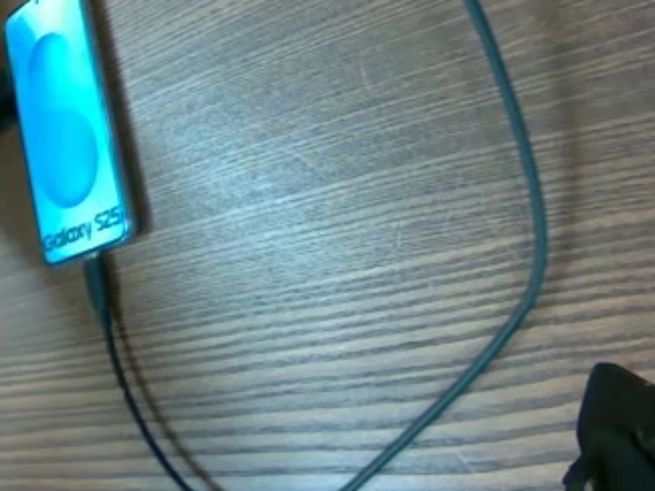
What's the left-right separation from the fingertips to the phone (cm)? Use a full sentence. To line the gripper up with the phone, it needs to move 10.9cm left.
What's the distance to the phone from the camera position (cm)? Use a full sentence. The photo places the phone at a depth of 33.9cm.
